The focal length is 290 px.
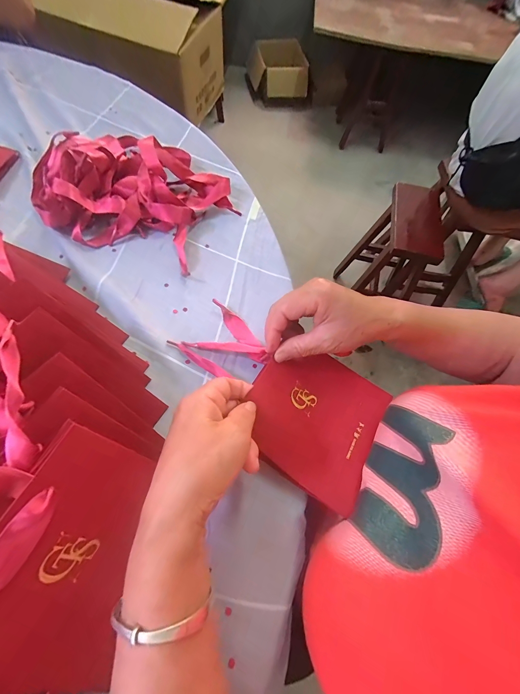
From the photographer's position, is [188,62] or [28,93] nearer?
[28,93]

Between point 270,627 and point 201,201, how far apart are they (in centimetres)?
49.0

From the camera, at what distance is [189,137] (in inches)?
20.32

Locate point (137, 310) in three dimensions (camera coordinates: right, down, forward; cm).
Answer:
(-14.2, -4.2, 33.3)

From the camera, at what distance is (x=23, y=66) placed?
559mm

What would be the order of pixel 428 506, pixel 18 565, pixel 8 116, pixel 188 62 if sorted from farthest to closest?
pixel 188 62
pixel 8 116
pixel 428 506
pixel 18 565

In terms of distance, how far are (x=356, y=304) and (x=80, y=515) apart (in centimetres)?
26.3

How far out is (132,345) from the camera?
0.318 m

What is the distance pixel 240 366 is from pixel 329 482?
0.142m

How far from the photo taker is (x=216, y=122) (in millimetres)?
2212

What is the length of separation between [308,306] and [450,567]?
20.0 cm

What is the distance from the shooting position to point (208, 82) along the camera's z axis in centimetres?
106.7

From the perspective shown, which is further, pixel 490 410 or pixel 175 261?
pixel 175 261

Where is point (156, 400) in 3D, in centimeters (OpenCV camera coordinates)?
(-10.1, 5.2, 28.1)

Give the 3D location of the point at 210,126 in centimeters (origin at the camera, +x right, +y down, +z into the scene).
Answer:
(-38.5, -171.6, 224.0)

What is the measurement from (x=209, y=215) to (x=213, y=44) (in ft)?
3.418

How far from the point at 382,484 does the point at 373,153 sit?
8.085ft

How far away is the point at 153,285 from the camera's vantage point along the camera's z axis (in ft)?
1.161

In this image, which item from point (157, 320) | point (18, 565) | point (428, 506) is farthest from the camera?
point (157, 320)

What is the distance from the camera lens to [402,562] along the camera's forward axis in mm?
182

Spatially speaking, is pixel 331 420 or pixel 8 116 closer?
pixel 331 420

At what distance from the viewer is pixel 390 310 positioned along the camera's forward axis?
0.904ft

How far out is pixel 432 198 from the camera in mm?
1102
